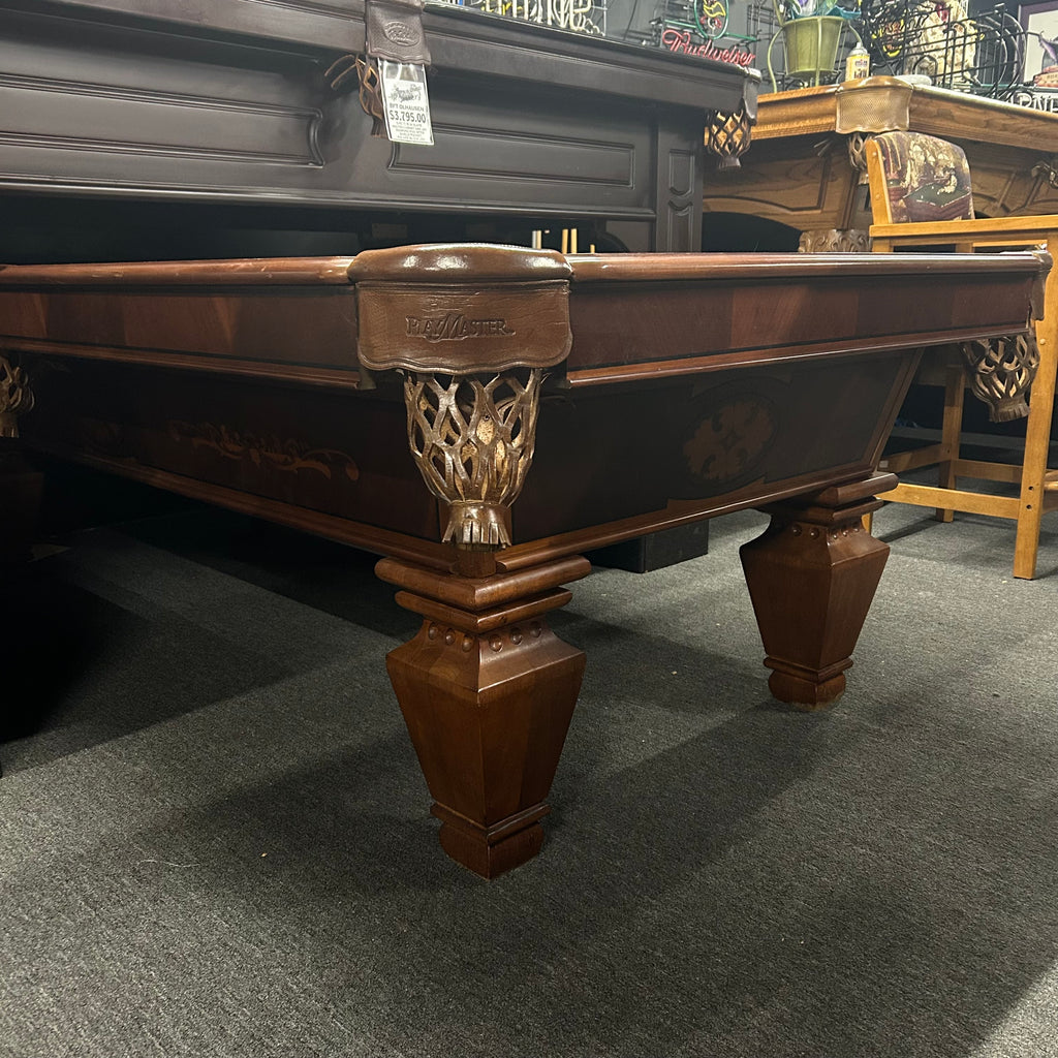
In reality, between the tapered wooden leg at <488, 704> and the embossed playmaster logo at <456, 328>, the bigger object is the tapered wooden leg.
The width across the tapered wooden leg at <488, 704> works out to 24cm.
The length of the price tag at <405, 102> is about 15cm.
The estimated width of the price tag at <405, 102> is 9cm.
The estimated depth of the embossed playmaster logo at <456, 328> from the camera is 180cm.
